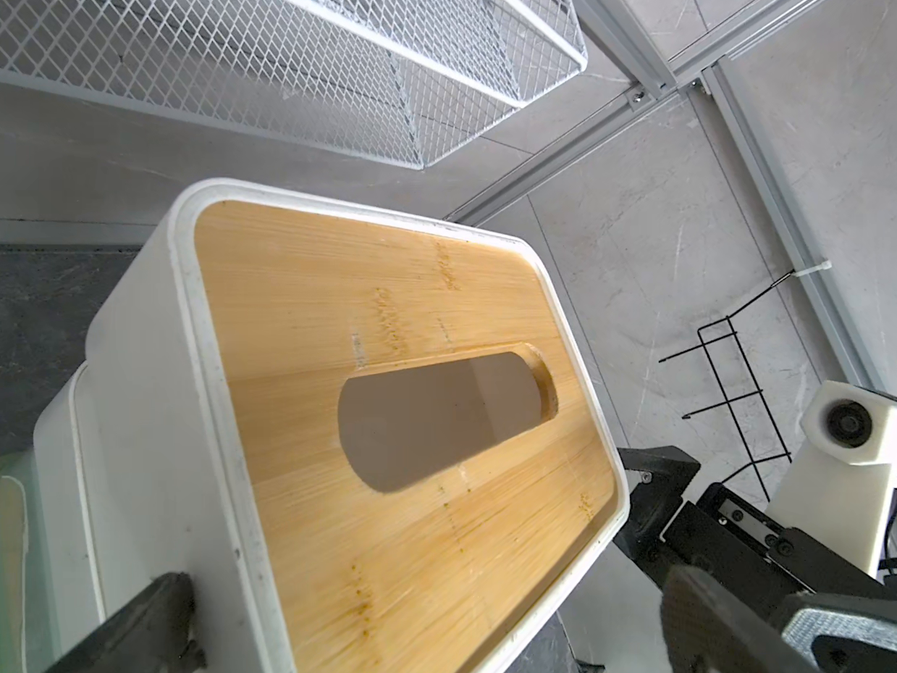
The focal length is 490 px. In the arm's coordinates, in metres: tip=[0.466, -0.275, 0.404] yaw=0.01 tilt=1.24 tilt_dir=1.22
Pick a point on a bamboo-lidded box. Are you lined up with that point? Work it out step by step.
Bamboo-lidded box: pixel (319, 348)
Spot straight below the gripper: (383, 611)
Offset right in the picture: about -0.024 m
Offset up in the picture: about 0.050 m
Picture right, in the arm's axes = (cos(yaw), sin(yaw)) = (cos(0.01), sin(0.01)) = (1.000, 0.010)
Picture up, in the arm's axes = (-sin(yaw), cos(yaw)) = (-0.010, 1.000)
Move = offset right * picture right + offset up * picture up = -0.024 * (1.000, 0.010) + 0.050 * (-0.010, 1.000) = (-0.025, 0.050) m
New position = tip + move = (0.466, -0.275) + (-0.025, 0.050) = (0.441, -0.225) m
Length of the move = sqrt((-0.025)^2 + 0.050^2) = 0.056 m
Lined up (within 0.02 m)? 0.056 >= 0.02, so no
